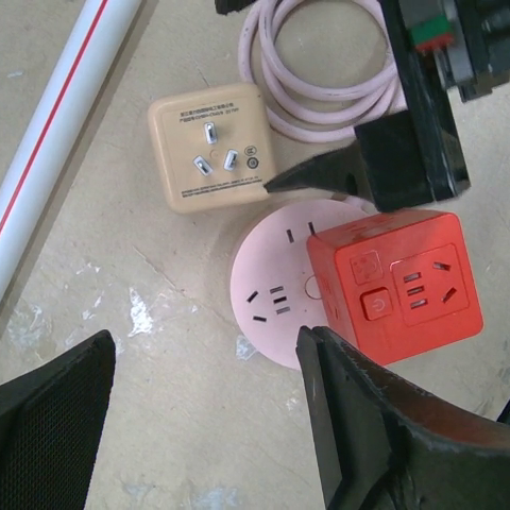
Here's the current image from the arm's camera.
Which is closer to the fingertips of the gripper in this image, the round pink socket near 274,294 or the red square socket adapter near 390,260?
The red square socket adapter

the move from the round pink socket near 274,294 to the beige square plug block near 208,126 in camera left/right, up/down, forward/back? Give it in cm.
Left by 3.4 centimetres, then up by 8.2 centimetres, then back by 4.6 centimetres

